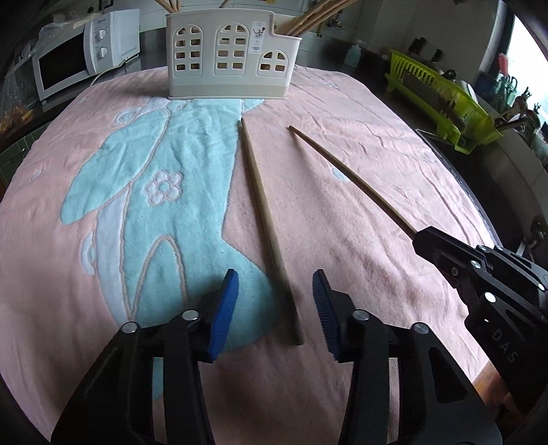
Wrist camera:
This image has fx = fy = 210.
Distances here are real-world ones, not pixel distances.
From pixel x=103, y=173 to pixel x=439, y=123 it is 0.793 metres.
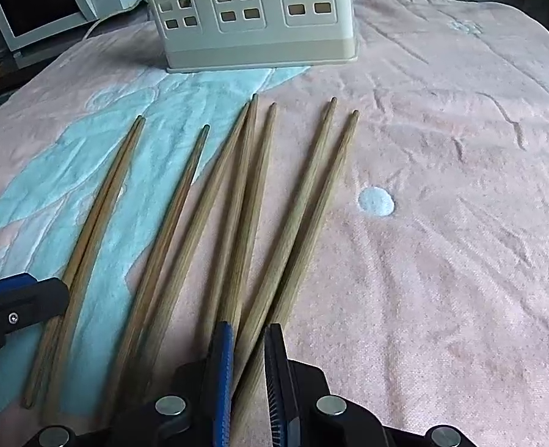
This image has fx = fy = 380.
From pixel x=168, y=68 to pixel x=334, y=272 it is 0.302 metres.
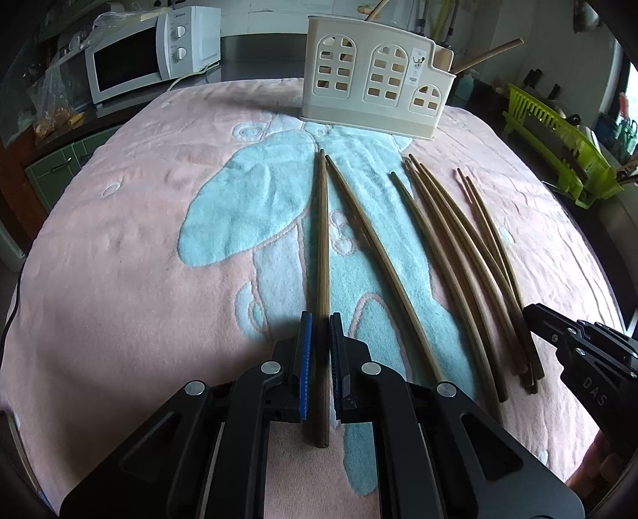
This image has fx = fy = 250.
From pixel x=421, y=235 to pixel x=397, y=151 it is 0.133 metres.
